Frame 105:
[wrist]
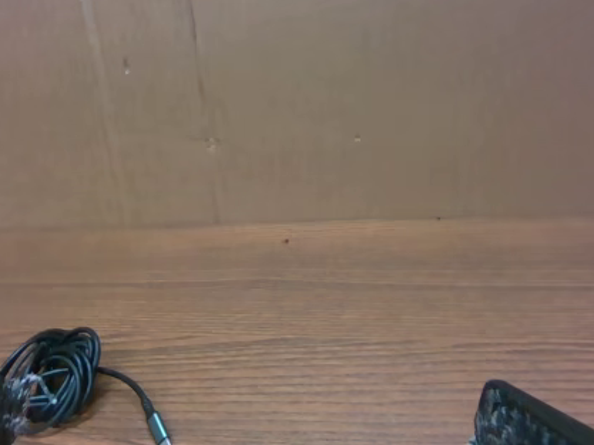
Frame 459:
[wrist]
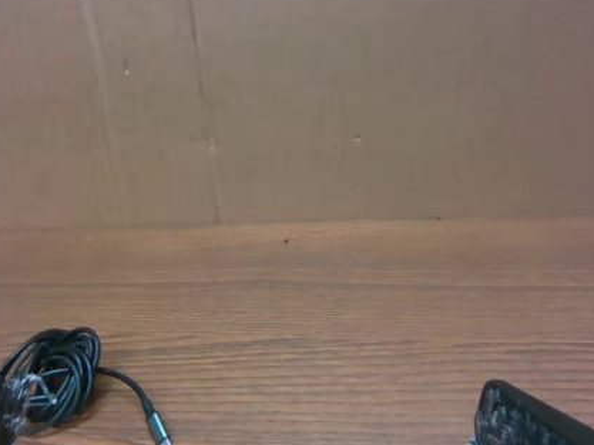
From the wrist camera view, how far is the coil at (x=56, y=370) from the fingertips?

11.9 inches

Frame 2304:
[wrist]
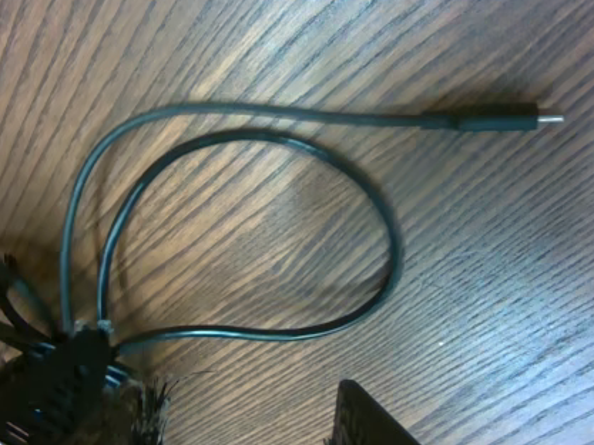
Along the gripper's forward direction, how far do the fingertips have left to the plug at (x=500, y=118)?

3.0 inches

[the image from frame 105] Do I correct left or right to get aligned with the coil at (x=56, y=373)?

Left

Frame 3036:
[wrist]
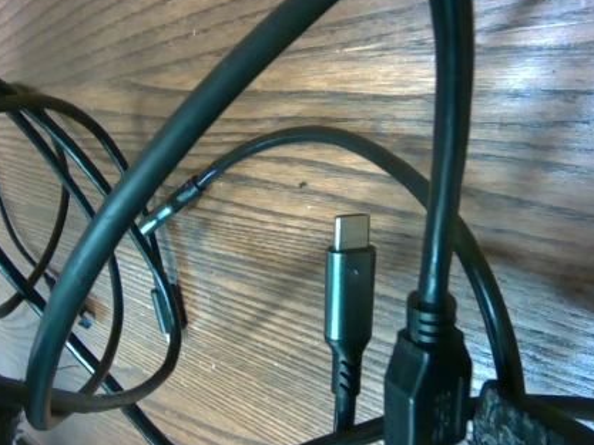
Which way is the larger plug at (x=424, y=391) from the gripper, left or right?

Right

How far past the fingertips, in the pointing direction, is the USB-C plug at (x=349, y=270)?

0.6 inches

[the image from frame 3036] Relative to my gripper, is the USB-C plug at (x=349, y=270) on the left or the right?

Right

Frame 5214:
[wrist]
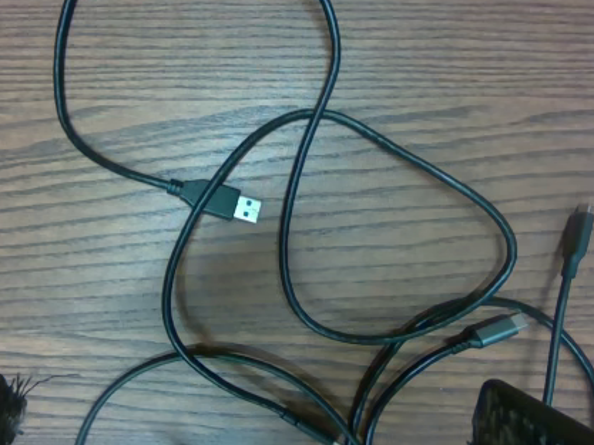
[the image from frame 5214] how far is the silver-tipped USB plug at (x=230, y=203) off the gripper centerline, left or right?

Left: 0.5 inches

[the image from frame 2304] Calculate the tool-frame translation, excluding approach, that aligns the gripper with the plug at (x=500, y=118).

Right: 3.1 inches, up: 1.7 inches

